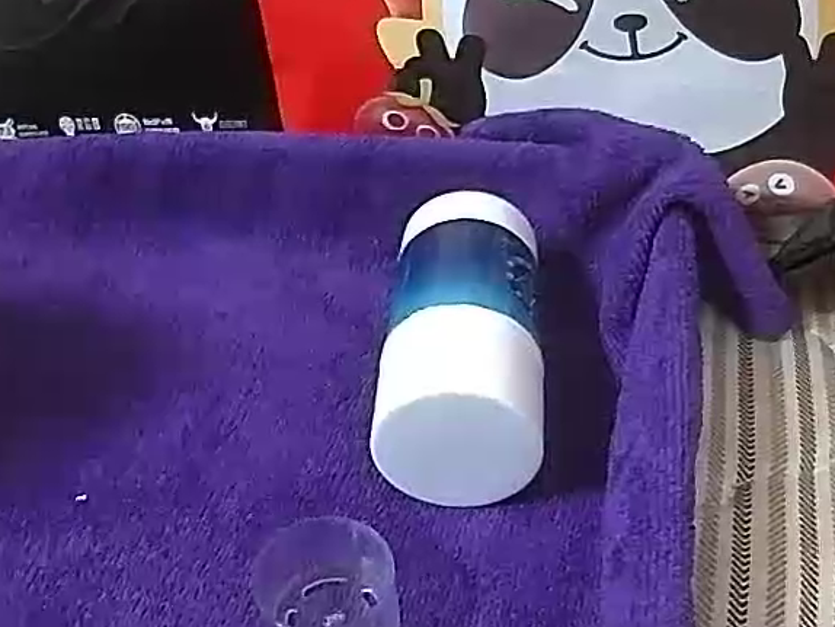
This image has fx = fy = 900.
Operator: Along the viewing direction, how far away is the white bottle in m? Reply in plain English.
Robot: Close to 0.174m.
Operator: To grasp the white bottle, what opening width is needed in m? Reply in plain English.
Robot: 0.033m
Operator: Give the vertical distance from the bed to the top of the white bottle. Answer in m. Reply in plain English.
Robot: It reaches 0.040m.
